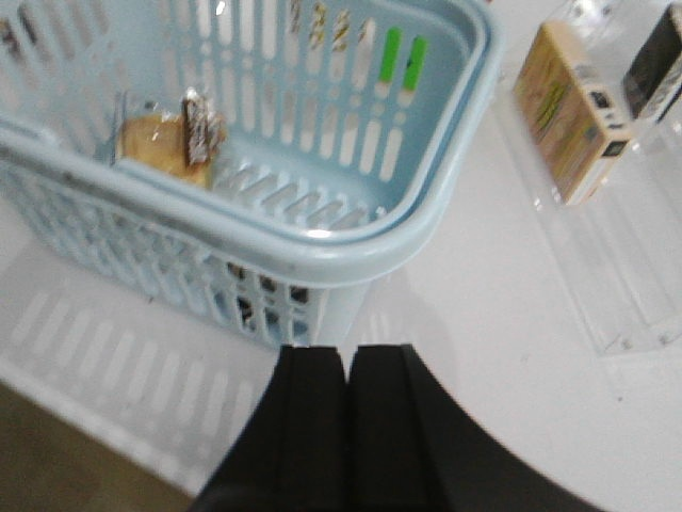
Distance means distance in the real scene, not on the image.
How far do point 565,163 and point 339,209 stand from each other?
20.9 centimetres

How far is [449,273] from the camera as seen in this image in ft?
1.44

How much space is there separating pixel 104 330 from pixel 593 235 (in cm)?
41.5

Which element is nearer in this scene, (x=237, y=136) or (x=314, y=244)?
(x=314, y=244)

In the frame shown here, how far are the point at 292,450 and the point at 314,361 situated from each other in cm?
2.9

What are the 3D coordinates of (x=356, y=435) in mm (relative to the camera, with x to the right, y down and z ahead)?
(3, 31, 86)

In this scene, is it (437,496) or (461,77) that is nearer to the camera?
(437,496)

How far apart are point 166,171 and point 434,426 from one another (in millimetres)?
369

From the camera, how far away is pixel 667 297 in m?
0.44

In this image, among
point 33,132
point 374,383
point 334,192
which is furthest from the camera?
point 334,192

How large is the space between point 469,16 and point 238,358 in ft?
0.91

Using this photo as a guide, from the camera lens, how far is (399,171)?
0.44m

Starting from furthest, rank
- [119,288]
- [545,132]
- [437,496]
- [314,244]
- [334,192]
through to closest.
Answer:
[545,132], [334,192], [119,288], [314,244], [437,496]

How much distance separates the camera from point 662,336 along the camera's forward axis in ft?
1.37

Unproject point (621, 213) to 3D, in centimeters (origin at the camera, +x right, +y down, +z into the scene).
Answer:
(26.4, -2.8, 49.1)

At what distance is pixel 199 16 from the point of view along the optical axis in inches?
16.29

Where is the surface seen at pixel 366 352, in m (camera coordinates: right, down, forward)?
(0.006, 0.023, 0.112)

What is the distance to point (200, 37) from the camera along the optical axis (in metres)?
0.43

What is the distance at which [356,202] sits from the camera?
467 millimetres

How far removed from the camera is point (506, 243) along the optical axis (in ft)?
1.51

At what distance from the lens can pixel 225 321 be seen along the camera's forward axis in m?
0.38

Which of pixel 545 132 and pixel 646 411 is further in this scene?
pixel 545 132

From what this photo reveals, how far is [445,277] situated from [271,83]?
21.5cm
